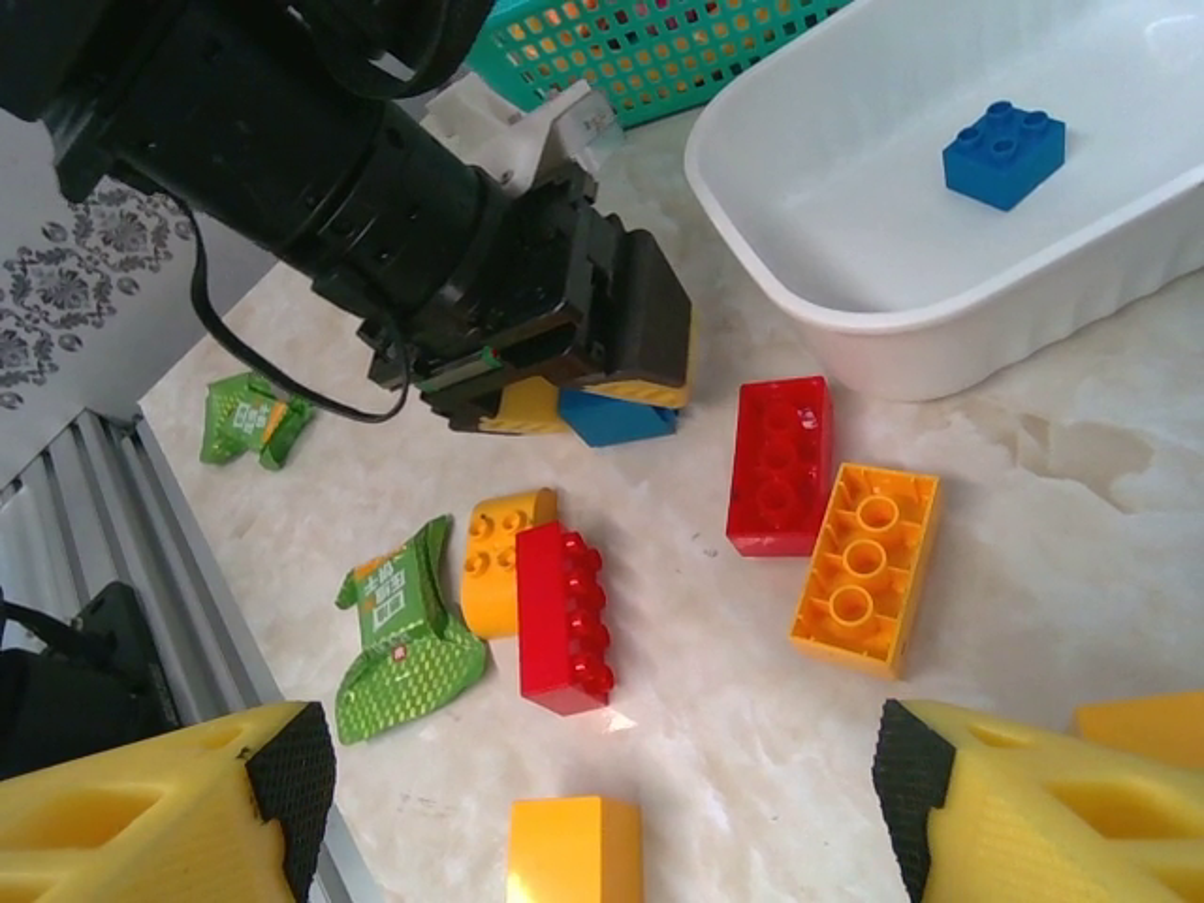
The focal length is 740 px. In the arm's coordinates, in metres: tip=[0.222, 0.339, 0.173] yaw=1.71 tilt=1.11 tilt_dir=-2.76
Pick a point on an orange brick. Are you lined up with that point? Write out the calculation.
Orange brick: pixel (866, 567)
Where the gripper would land, going straight down: (846, 865)
Offset right in the picture ≈ 0.025 m
Offset up in the picture ≈ 0.083 m
Picture right, in the arm's axes = (cos(yaw), sin(yaw)) = (cos(1.71), sin(1.71)) = (-0.139, 0.990)
Picture up, in the arm's axes = (-sin(yaw), cos(yaw)) = (-0.990, -0.139)
Move = offset right × picture right + offset up × picture up = 0.025 × (-0.139, 0.990) + 0.083 × (-0.990, -0.139) = (-0.086, 0.013) m
New position = tip + move = (0.222, 0.339) + (-0.086, 0.013) = (0.136, 0.352) m
Length of the move = √((-0.086)² + 0.013²) = 0.087 m
Lined up (within 0.02 m)? 0.087 ≥ 0.02, so no
